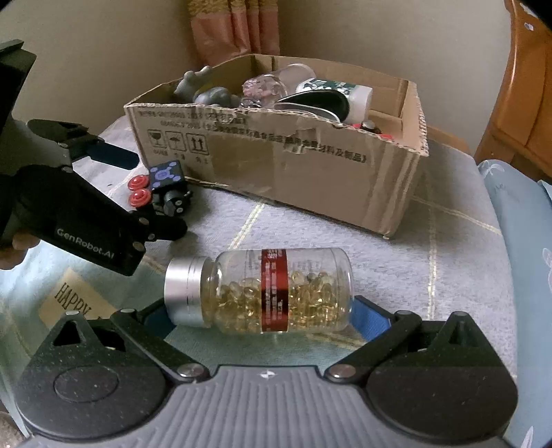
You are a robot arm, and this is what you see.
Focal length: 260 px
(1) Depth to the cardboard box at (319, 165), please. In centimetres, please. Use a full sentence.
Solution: Along the camera's viewing axis, the cardboard box at (319, 165) is 15.9 centimetres out.
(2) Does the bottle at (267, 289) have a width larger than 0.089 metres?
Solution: no
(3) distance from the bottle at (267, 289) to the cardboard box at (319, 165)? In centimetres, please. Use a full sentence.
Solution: Taking depth into account, the bottle at (267, 289) and the cardboard box at (319, 165) are 9.1 centimetres apart.
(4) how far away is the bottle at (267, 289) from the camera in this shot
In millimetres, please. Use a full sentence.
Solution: The bottle at (267, 289) sits 109 millimetres from the camera.
